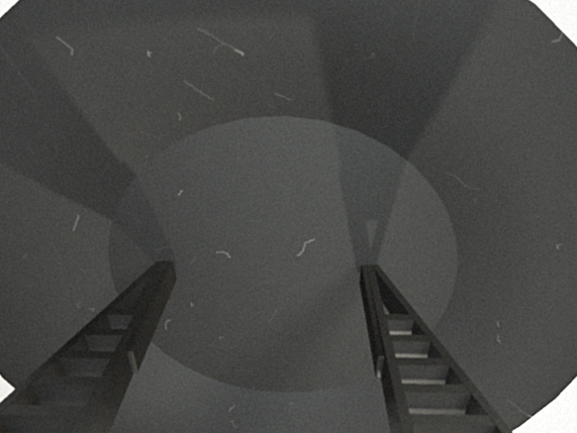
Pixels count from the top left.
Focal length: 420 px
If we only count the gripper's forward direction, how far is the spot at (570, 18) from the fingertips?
5 mm
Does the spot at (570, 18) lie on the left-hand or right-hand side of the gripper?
Right
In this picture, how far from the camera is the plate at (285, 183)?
112 mm
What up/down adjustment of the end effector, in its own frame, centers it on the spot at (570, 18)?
69 mm up
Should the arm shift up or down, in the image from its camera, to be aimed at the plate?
Up
